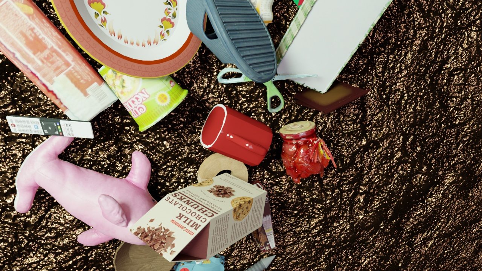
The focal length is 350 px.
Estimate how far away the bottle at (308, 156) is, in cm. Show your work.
Opposite edges: (296, 121), (321, 176)
Real size ≈ 11.6 cm
Size in the image = √((321 − 296)² + (176 − 121)²) = 60 px
Depth = focal length × real size ÷ size in the image = 350 × 11.6 ÷ 60 = 67.7 cm
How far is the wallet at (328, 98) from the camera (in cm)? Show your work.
Opposite edges: (300, 105), (369, 89)
Real size ≈ 12.8 cm
Size in the image = √((369 − 300)² + (105 − 89)²) = 71 px
Depth = focal length × real size ÷ size in the image = 350 × 12.8 ÷ 71 = 63.1 cm
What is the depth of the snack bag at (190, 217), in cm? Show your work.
Opposite edges: (152, 249), (255, 186)
Real size ≈ 19.1 cm
Size in the image = √((255 − 152)² + (249 − 186)²) = 121 px
Depth = focal length × real size ÷ size in the image = 350 × 19.1 ÷ 121 = 55.2 cm
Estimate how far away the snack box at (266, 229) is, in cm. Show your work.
Opposite edges: (255, 180), (265, 251)
Real size ≈ 14.9 cm
Size in the image = √((265 − 255)² + (251 − 180)²) = 72 px
Depth = focal length × real size ÷ size in the image = 350 × 14.9 ÷ 72 = 72.4 cm
